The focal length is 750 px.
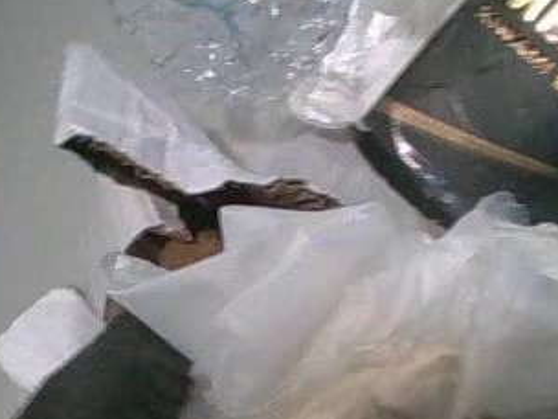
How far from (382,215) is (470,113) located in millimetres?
18

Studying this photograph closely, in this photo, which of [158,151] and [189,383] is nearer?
[189,383]

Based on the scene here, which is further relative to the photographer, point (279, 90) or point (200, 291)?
point (279, 90)

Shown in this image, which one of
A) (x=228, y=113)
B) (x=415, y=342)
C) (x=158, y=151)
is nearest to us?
(x=415, y=342)

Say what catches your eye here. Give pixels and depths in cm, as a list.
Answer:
- crumpled white tissue wad (364, 377): 8.4 cm

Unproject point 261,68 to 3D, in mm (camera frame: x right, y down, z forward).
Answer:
(-3, -28, 156)

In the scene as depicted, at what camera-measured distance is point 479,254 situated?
3.25 inches

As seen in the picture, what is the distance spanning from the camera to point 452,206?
0.10m

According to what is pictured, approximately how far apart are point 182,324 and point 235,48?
0.08m

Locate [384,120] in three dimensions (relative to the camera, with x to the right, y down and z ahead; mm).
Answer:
(15, -12, 104)

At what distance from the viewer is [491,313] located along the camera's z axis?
0.257 feet

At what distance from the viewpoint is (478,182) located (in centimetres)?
9.4

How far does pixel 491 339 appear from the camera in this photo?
0.08 m

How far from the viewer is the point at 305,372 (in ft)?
0.29

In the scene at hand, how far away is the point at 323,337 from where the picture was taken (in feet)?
0.28

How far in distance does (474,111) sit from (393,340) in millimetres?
33

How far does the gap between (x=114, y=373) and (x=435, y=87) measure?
0.181 feet

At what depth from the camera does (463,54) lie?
9.9cm
